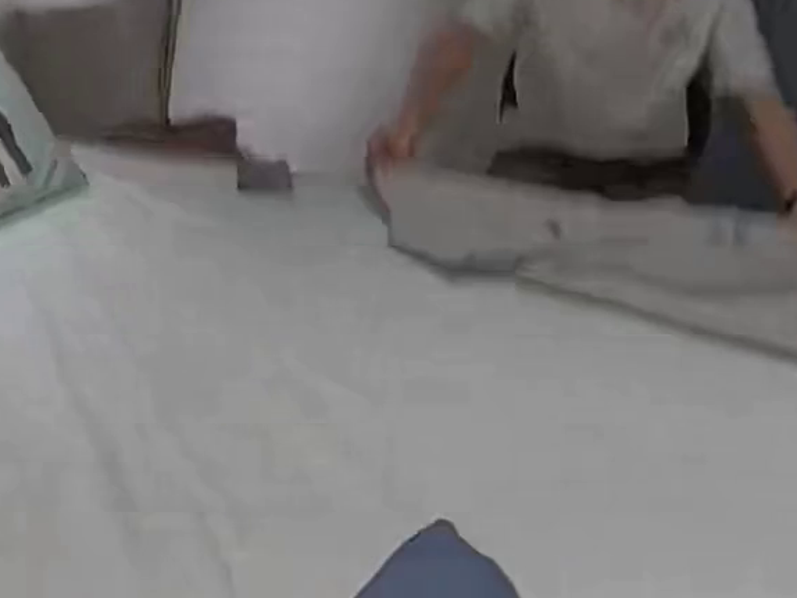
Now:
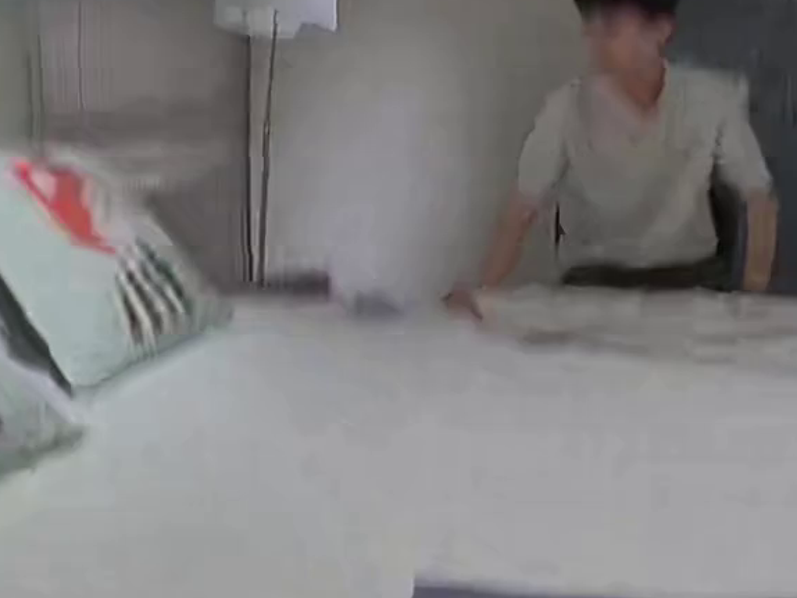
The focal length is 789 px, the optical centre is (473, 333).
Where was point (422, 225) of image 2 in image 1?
[357, 74]
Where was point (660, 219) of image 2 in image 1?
[630, 103]
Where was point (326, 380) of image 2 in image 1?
[171, 291]
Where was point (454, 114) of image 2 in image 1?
out of view
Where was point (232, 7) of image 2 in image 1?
out of view
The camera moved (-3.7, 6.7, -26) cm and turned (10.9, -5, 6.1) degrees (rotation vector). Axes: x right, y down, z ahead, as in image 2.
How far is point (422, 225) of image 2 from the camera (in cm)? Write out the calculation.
Match in image 1: (357, 74)
Lens distortion: too large to triangulate
Estimated depth: about 301.0 cm
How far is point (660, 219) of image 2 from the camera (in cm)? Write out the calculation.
Match in image 1: (630, 103)
Lens distortion: too large to triangulate
Estimated depth: about 170.8 cm
